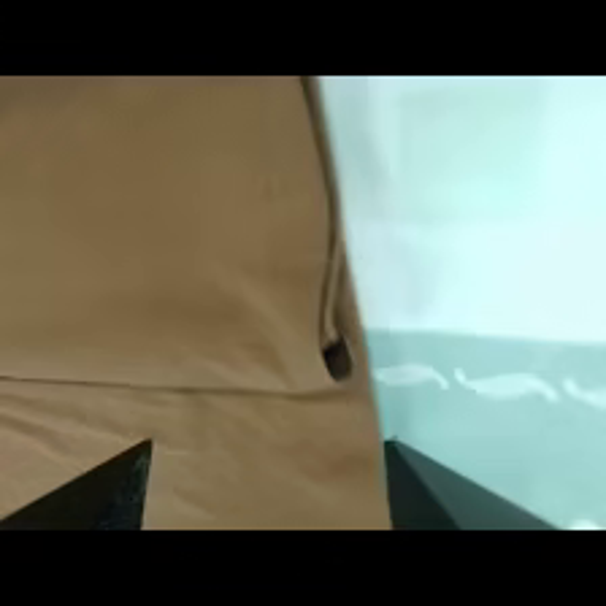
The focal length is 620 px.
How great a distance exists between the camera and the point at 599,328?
0.633 feet

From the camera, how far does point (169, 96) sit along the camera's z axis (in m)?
0.22

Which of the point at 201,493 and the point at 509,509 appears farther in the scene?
the point at 201,493

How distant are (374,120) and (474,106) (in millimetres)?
30

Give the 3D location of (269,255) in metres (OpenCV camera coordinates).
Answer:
(0.002, -0.031, 0.234)

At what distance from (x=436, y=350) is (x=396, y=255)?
0.04 meters

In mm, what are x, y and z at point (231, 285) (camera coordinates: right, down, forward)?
(-13, -21, 249)

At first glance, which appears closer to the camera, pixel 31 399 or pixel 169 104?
pixel 169 104

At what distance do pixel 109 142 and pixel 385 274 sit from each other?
118 mm

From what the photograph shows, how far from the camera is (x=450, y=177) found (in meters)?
0.19

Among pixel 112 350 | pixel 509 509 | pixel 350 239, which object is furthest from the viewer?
pixel 112 350

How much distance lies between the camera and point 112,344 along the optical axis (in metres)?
0.30

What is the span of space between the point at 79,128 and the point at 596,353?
0.20 meters

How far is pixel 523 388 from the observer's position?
0.706ft

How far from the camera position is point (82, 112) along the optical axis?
0.779 ft

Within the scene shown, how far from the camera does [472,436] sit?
0.24 meters

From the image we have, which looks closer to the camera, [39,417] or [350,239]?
[350,239]

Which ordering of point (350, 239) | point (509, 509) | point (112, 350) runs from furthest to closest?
1. point (112, 350)
2. point (350, 239)
3. point (509, 509)

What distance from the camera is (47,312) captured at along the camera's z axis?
0.31 m

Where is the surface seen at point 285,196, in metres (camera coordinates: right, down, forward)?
(0.008, -0.049, 0.217)

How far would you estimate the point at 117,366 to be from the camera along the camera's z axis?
307 mm

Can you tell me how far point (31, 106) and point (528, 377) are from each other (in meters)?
0.21

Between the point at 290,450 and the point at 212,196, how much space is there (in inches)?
4.82
